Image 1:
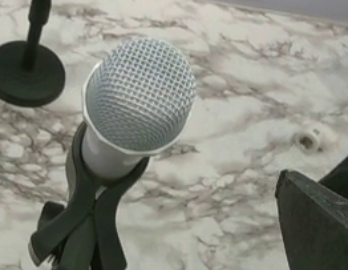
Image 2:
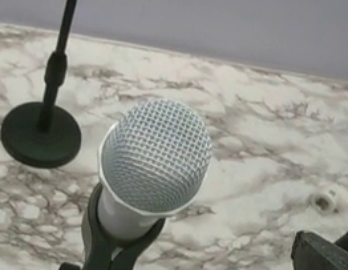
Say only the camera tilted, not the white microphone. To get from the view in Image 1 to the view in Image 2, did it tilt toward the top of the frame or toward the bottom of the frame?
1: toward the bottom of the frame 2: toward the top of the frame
2

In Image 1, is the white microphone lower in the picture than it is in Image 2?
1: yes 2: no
2

